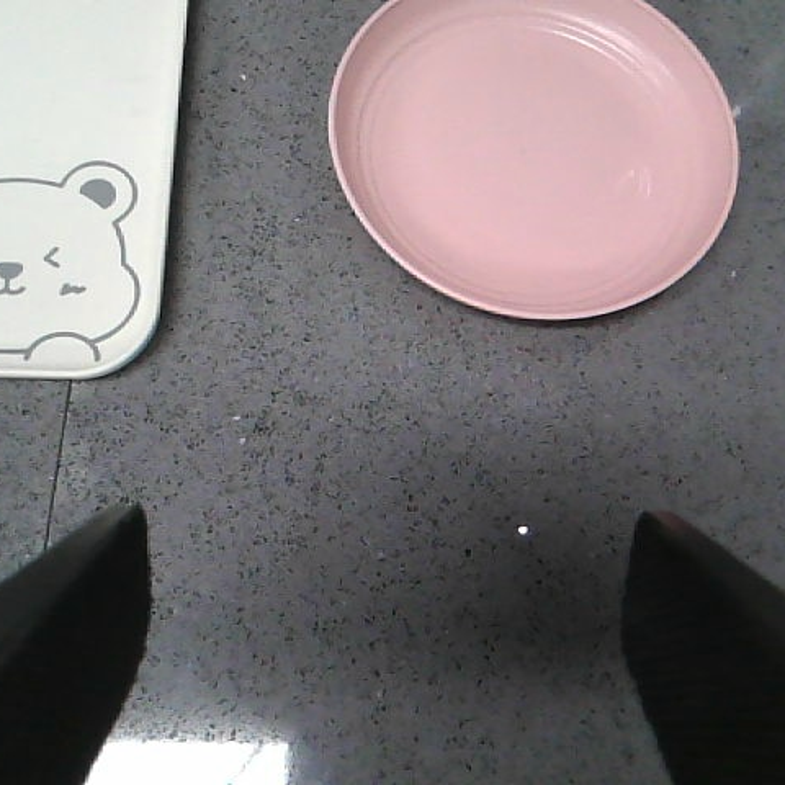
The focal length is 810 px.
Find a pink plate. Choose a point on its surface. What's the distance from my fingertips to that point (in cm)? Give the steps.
Where the fingertips would meet: pixel (395, 571), depth ≈ 12.0 cm
Pink plate: pixel (535, 151), depth ≈ 41.6 cm
Forward = object depth − fingertip depth = 41.6 − 12.0 = 29.6 cm
Right of the fingertips ≈ 7.2 cm
Down from the fingertips ≈ -14.2 cm
Total distance = √(forward² + right² + down²) = √(29.6² + 7.2² + (-14.2)²) = 33.6 cm
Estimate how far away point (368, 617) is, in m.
0.341
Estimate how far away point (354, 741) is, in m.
0.326
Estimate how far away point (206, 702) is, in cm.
32.6
